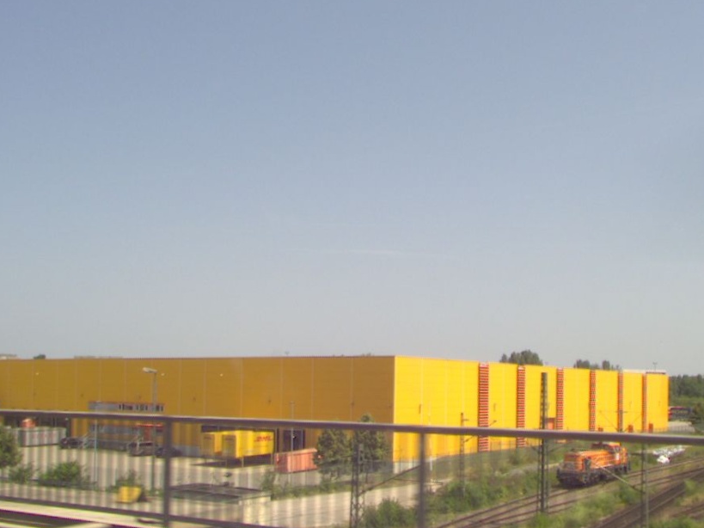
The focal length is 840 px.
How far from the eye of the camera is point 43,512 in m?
8.17

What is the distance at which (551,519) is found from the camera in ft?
202

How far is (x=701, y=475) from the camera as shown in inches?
194

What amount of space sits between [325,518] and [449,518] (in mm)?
9651

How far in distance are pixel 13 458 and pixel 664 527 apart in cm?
5829

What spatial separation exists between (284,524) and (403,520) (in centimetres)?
873

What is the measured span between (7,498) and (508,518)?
61751mm

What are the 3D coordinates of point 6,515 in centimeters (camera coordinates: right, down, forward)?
(-332, 233, 798)

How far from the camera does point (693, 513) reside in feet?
229

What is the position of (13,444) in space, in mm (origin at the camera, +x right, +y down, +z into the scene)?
(-3340, 1719, 8252)

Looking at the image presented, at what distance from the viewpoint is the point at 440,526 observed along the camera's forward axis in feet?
197

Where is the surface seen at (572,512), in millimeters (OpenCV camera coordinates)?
(16630, 17866, 61526)

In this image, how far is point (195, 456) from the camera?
7120mm

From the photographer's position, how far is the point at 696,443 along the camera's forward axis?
16.5 feet

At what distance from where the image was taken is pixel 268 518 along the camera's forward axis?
52894 mm

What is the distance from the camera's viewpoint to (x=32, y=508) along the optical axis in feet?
27.7
